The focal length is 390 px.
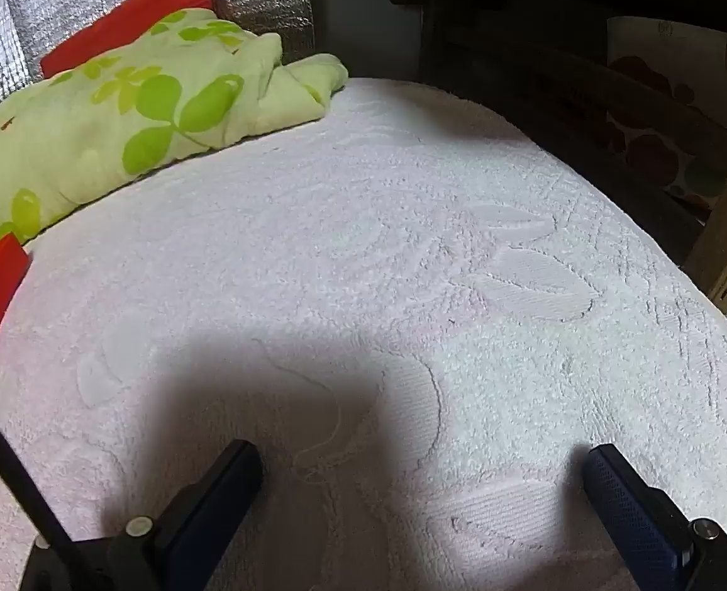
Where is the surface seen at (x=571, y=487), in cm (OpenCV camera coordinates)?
(6.9, 6.4, 10.4)

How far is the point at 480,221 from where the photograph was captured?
0.695ft

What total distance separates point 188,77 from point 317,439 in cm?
31.7

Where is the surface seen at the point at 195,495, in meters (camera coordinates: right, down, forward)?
(-0.046, 0.050, 0.085)

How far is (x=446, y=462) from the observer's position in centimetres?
12.0

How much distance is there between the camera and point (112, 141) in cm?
24.5

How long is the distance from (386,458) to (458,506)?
0.098 feet

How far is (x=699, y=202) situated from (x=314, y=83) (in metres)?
0.467

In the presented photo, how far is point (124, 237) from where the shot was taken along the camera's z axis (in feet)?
0.880

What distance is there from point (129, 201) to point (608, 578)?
40.3 centimetres

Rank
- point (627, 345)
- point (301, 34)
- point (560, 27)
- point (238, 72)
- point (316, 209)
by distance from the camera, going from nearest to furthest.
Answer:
point (627, 345)
point (316, 209)
point (238, 72)
point (560, 27)
point (301, 34)

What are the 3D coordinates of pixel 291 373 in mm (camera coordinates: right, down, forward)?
(-30, 31, 155)

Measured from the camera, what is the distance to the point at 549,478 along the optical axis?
10.9 centimetres

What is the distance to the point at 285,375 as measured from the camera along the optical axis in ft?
0.509

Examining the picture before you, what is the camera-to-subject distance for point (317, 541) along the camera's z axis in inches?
4.18

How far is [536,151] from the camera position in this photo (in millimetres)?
279

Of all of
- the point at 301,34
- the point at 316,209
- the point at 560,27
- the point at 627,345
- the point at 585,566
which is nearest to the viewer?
the point at 585,566

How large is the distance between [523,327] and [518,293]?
0.82 inches

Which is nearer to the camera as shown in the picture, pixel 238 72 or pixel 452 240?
pixel 452 240

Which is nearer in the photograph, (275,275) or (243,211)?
(275,275)

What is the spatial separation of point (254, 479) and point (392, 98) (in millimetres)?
403

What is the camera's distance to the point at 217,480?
9.5 cm

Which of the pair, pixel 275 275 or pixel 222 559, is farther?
pixel 275 275
